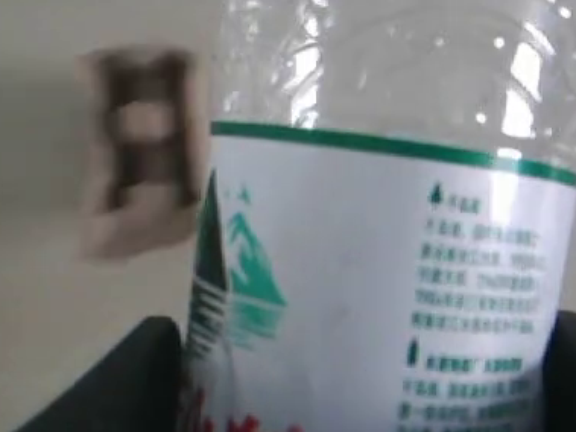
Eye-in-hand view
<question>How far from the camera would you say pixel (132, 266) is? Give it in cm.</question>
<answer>44.7 cm</answer>
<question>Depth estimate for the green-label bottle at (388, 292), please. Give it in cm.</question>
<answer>9.6 cm</answer>
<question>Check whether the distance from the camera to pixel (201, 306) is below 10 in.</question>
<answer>yes</answer>
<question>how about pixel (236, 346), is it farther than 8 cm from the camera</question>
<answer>yes</answer>
